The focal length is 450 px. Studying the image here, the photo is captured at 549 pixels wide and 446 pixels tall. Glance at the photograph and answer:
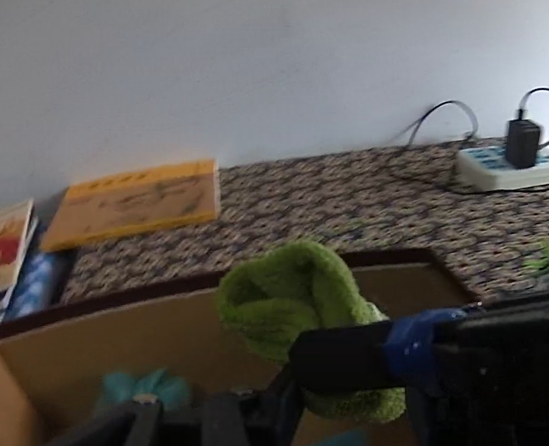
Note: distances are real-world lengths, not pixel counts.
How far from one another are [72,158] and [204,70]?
0.250 metres

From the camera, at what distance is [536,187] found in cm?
57.6

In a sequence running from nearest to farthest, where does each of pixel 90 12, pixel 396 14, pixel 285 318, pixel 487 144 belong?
pixel 285 318 < pixel 90 12 < pixel 396 14 < pixel 487 144

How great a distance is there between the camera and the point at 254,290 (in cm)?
16.5

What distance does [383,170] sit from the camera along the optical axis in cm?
64.8

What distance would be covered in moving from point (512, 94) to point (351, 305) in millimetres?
759

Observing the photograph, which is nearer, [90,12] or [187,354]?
[187,354]

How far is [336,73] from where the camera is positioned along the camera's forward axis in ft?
2.193

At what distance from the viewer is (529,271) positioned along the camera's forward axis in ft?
1.355

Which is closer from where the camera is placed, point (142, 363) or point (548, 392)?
point (548, 392)

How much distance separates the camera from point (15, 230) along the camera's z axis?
1.795 feet

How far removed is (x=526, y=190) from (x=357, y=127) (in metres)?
0.290

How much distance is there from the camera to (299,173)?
0.667m

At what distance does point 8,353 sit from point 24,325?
24 millimetres

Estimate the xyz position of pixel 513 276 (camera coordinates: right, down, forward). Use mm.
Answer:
(244, 53, 409)

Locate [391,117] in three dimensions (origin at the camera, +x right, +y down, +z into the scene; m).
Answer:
(0.191, -0.179, 0.715)

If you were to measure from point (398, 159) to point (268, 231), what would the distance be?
0.277 m

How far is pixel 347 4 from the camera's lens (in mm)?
615

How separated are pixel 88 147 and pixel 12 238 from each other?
7.71 inches

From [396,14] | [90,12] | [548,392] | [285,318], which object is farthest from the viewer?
[396,14]

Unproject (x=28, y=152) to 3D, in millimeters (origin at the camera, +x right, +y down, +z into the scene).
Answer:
(-405, -119, 640)

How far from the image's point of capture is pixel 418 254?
0.283 meters
